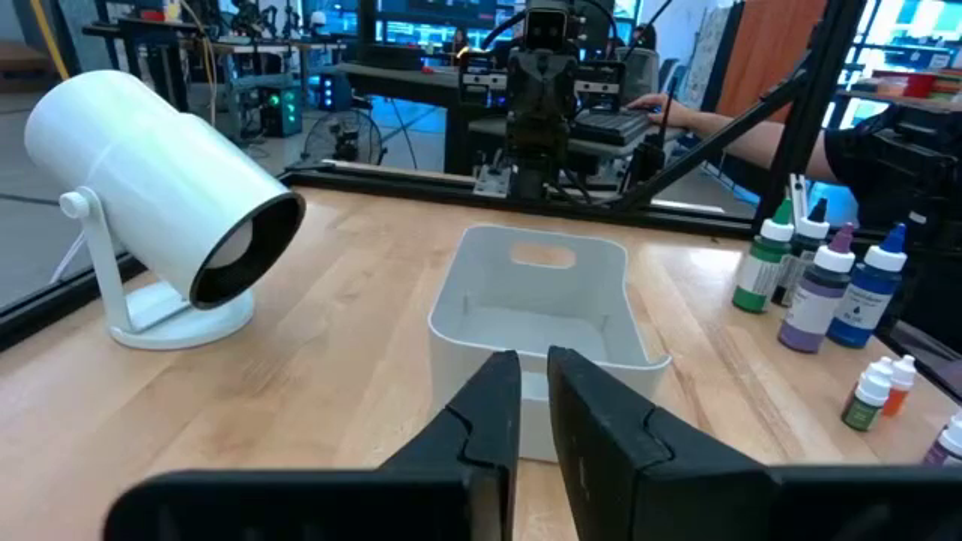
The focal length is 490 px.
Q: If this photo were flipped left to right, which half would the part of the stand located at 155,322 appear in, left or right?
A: Right
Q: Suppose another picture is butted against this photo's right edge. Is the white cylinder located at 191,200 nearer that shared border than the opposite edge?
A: No
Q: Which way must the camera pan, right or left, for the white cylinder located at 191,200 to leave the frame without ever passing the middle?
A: Right
